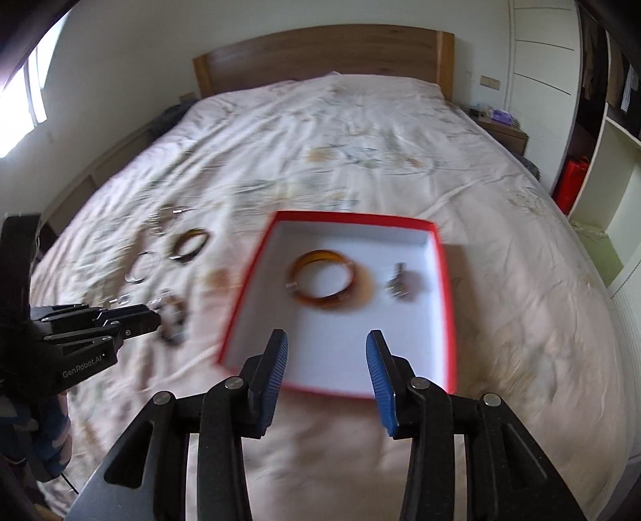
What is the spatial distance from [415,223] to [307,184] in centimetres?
21.7

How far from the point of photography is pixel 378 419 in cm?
18.7

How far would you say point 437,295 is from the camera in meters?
0.250

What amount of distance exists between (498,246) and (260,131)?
734 mm

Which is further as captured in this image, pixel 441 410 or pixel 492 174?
pixel 492 174

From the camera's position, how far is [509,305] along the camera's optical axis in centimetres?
22.8

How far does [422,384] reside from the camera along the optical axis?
7.4 cm

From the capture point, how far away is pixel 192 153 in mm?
666

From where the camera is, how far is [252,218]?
1.216ft

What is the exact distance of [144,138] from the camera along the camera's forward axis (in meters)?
1.340

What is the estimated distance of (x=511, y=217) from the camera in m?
0.306

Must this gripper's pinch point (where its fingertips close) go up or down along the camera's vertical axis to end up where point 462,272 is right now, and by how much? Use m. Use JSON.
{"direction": "up", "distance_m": 0.037}

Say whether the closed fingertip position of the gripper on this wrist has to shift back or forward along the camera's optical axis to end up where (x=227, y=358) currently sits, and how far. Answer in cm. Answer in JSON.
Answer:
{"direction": "forward", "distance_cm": 7.8}

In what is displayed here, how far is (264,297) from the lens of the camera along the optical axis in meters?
0.271

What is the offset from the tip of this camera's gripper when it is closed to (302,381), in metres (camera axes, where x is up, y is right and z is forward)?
(-0.065, -0.024, 0.087)

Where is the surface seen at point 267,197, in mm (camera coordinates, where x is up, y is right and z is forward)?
(131, -103, 408)

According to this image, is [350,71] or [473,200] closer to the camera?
[473,200]

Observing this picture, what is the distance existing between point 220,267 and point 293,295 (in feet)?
0.379

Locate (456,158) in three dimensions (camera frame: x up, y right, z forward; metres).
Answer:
(0.263, 0.297, 0.467)

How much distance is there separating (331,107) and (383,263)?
2.727 ft

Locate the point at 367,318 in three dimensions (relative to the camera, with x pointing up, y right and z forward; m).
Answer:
(-0.046, 0.043, 0.252)

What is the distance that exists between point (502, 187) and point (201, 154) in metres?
0.807

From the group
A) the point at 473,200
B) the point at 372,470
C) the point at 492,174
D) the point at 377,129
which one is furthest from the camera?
the point at 377,129

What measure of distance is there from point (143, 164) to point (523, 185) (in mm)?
1284

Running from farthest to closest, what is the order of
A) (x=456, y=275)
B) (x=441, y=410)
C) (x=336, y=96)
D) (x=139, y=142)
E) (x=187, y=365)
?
(x=139, y=142)
(x=336, y=96)
(x=456, y=275)
(x=187, y=365)
(x=441, y=410)

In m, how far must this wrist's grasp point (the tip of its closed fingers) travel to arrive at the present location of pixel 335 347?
0.112

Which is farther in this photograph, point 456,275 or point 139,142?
point 139,142
